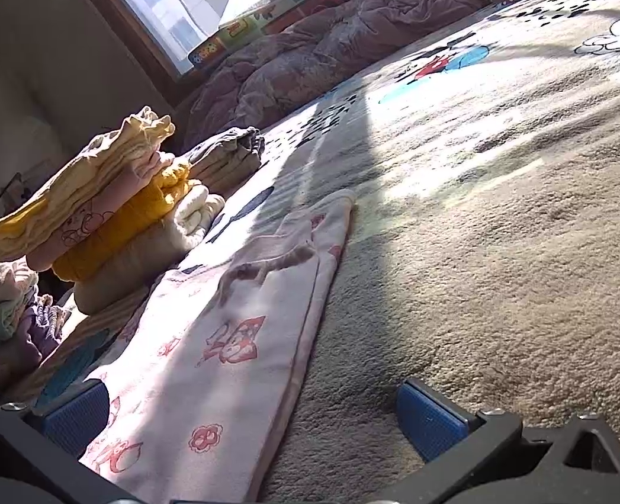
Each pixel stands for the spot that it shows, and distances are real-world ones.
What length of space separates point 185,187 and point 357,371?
1.564 feet

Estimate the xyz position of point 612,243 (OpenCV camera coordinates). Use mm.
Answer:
(111, -5, 134)

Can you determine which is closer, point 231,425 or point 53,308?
point 231,425

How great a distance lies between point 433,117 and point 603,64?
0.540 feet

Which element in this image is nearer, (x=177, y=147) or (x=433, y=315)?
(x=433, y=315)

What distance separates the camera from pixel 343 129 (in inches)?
23.10

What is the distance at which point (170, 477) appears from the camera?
0.485 ft

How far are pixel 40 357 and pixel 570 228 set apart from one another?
23.40 inches

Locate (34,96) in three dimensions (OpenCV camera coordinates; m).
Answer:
(-1.493, -0.899, 1.999)

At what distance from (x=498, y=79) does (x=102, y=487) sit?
1.414ft

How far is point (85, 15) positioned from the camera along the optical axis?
1.71 metres

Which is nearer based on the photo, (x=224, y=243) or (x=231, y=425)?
(x=231, y=425)

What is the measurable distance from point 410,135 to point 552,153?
17.4 centimetres

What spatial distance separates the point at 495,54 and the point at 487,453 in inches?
21.12

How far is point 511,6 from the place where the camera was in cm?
80.8

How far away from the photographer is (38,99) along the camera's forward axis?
6.560 feet

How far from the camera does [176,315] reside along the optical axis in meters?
0.32

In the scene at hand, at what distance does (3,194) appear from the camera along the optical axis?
1624 millimetres

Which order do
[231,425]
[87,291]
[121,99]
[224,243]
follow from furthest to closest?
[121,99] → [87,291] → [224,243] → [231,425]

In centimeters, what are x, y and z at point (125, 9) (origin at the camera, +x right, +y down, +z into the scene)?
(-79.6, -112.9, 166.7)

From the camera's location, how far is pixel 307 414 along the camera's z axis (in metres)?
0.16

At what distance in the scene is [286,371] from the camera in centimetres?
17.8

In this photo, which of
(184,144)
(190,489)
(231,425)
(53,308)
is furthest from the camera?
(184,144)
